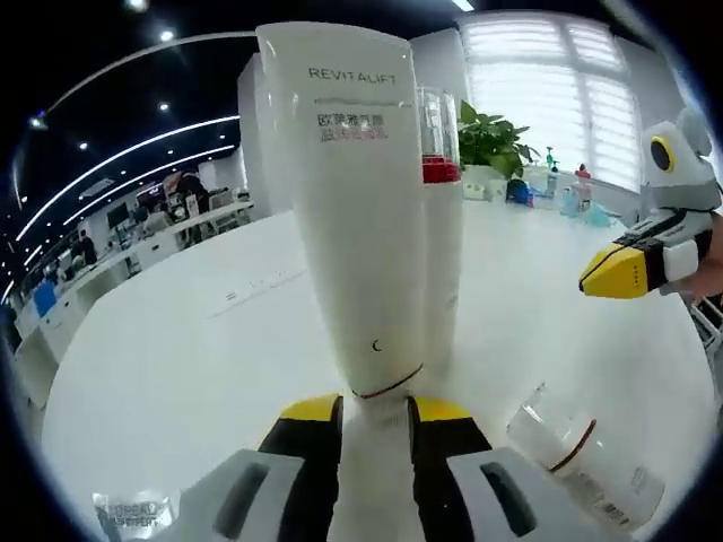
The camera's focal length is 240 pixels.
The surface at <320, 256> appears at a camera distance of 0.07 m.
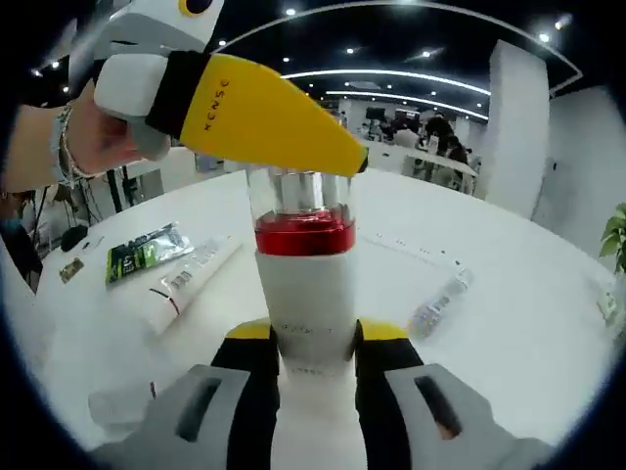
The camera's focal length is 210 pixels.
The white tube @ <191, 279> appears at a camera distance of 0.19 m.
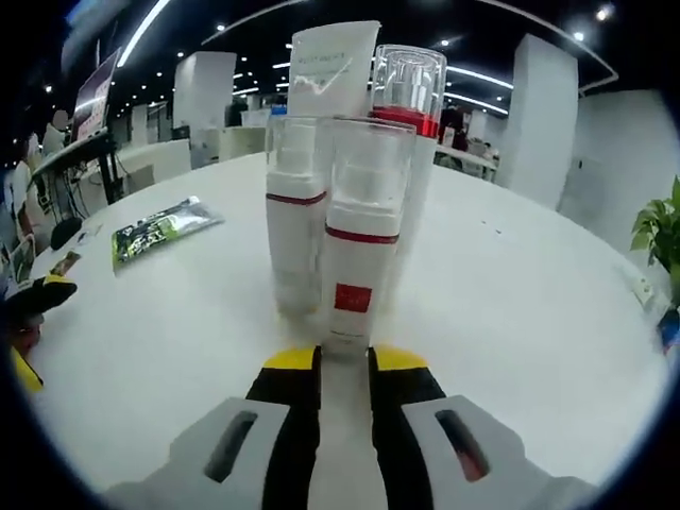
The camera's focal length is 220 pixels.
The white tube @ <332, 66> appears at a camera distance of 0.08 m.
